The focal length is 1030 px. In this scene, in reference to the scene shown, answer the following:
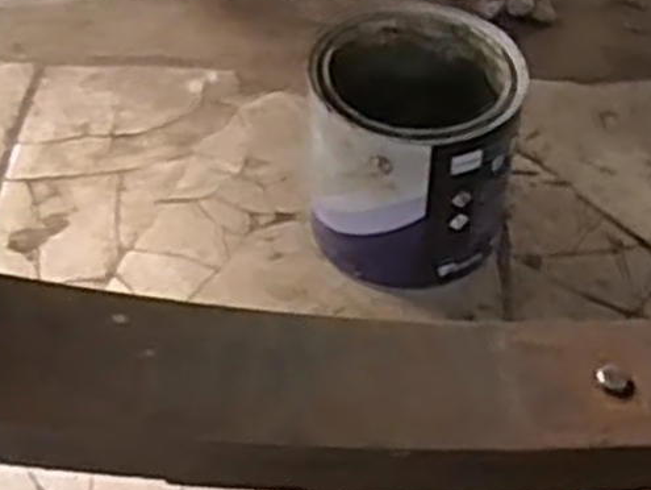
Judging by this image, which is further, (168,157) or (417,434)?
(168,157)

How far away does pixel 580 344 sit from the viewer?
17.06 inches

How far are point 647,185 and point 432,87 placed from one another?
203mm

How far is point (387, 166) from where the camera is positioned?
667 millimetres

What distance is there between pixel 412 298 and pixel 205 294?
0.491 ft

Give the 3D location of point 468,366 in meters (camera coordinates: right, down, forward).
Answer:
(0.059, 0.050, 0.426)

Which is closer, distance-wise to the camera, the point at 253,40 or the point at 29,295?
the point at 29,295

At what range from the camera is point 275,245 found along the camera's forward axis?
0.783 metres

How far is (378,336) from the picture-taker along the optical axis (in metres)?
0.431

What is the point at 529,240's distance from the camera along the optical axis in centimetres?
79.7

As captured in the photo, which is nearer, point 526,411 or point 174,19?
point 526,411

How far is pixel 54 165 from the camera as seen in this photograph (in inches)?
33.20

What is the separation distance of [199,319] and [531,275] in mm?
416

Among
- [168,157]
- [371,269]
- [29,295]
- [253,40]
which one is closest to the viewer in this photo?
[29,295]

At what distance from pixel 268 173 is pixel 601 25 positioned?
1.121ft

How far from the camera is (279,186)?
32.43 inches

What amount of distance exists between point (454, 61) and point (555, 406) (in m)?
0.410

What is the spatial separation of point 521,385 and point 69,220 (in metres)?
0.481

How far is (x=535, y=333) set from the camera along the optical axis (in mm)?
438

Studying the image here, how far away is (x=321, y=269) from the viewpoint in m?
0.768

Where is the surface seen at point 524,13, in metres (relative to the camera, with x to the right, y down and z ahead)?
(0.185, -0.216, 0.951)

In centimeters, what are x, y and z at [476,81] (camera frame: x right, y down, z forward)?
(11.4, -12.3, 76.9)

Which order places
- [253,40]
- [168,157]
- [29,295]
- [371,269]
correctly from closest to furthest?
[29,295]
[371,269]
[168,157]
[253,40]
